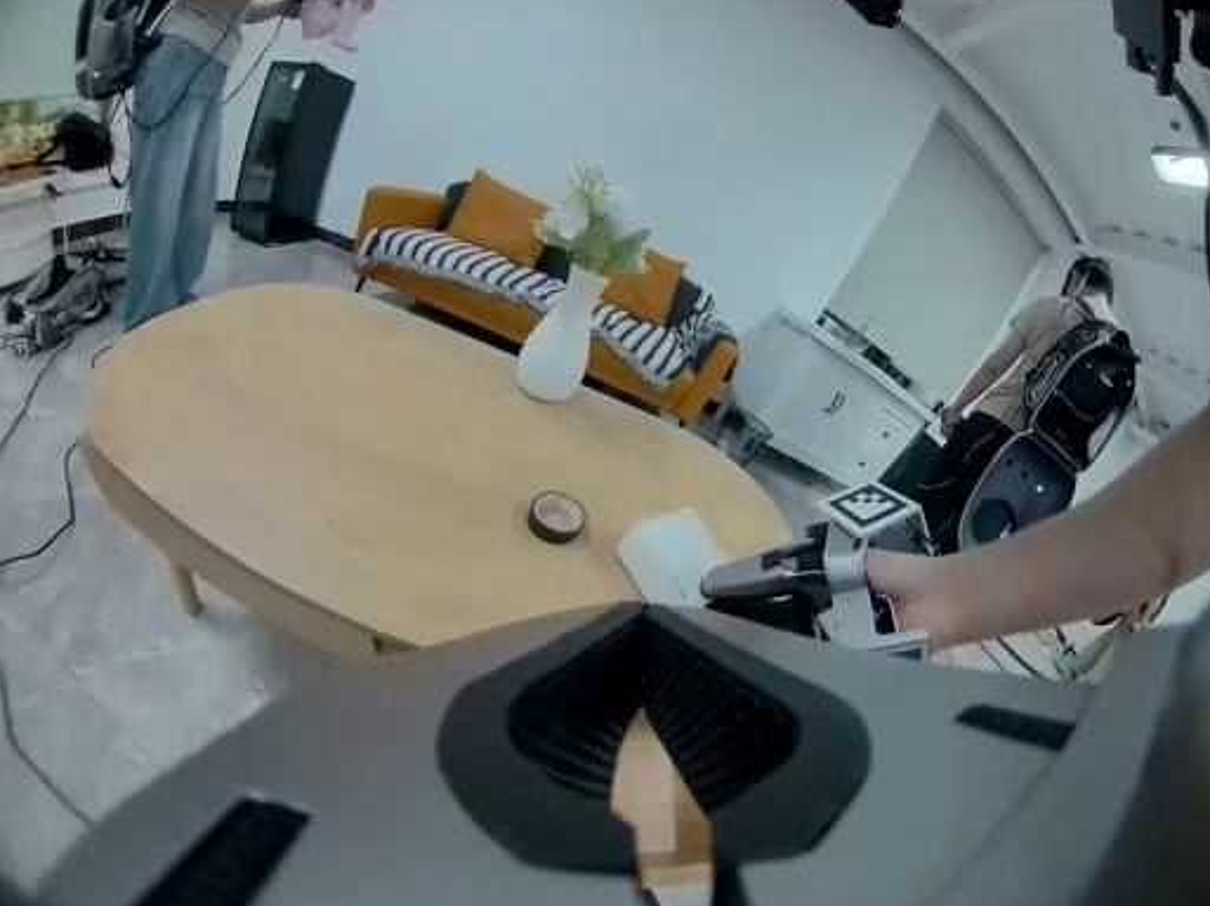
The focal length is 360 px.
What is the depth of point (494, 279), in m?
1.26
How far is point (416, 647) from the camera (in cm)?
20.3
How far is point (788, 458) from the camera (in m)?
2.24
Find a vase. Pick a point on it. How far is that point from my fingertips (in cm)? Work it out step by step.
Where the fingertips would meet: at (663, 601), depth ~ 11.0 cm
Vase: at (555, 352), depth ~ 49.2 cm
Ahead = object depth - fingertip depth = 49.2 - 11.0 = 38.2 cm
Right of the fingertips ~ -12.6 cm
Down from the fingertips ~ -17.4 cm
Distance = sqrt(ahead**2 + right**2 + down**2) = sqrt(38.2**2 + (-12.6)**2 + (-17.4)**2) = 43.8 cm
